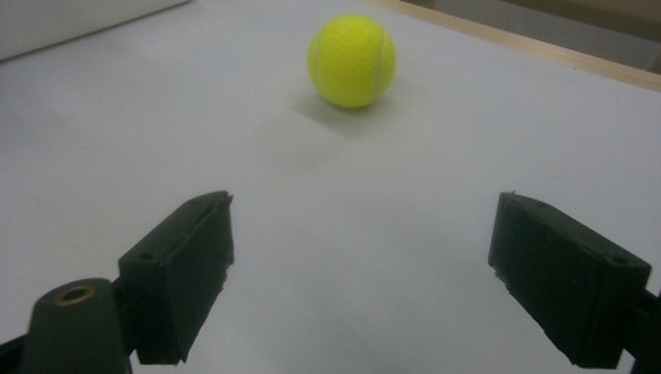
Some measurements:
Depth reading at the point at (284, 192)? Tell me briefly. 0.217 m.
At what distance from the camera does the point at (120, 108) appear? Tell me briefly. I'd estimate 0.270 m.
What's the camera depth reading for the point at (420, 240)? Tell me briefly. 0.195 m or so.
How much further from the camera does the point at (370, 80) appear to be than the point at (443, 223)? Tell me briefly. Roughly 0.036 m.
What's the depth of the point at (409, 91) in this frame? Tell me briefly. Estimated at 0.298 m.
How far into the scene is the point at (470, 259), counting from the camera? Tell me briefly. The camera is 0.188 m from the point at (470, 259).
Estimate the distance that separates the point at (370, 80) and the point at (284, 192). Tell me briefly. I get 0.100 m.
